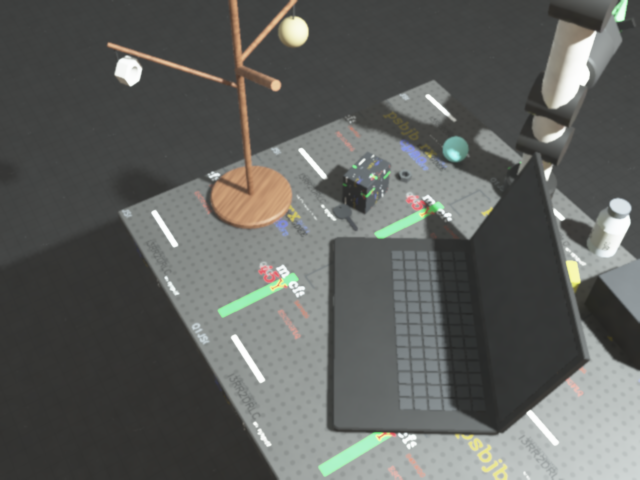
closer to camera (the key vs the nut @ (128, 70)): nut
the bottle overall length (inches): 3.8
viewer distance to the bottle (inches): 42.8
